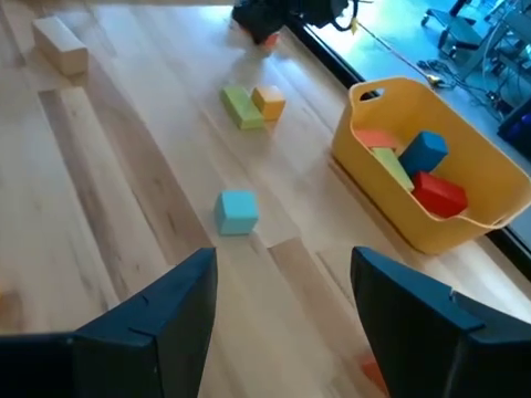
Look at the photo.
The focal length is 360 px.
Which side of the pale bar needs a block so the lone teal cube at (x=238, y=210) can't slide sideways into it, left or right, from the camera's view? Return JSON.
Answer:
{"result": "right"}
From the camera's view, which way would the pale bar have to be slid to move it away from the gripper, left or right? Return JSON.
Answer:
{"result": "left"}
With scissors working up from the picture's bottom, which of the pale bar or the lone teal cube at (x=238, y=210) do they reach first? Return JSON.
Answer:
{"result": "the lone teal cube"}
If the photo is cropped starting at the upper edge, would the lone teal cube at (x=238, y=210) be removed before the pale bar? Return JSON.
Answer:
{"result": "no"}
